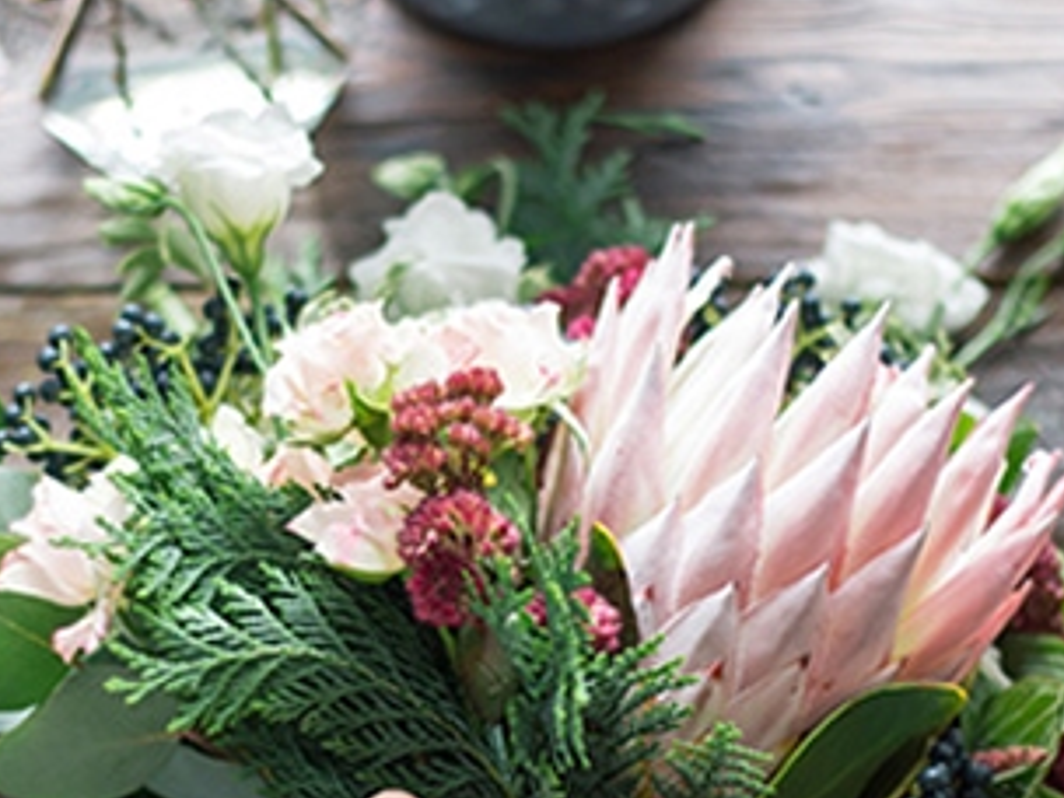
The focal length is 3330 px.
Set the gripper width for the pink protea flower at x=796, y=502: how wide is it (centimetres)? 12.7 cm
How far does the pink protea flower at x=796, y=502 sit from the fern-like greenery at x=407, y=687 (centimetres)? 11.2 cm
From where this photo was taken, how far away is the pink protea flower at x=796, y=502 (centimetres)? 86.1 cm
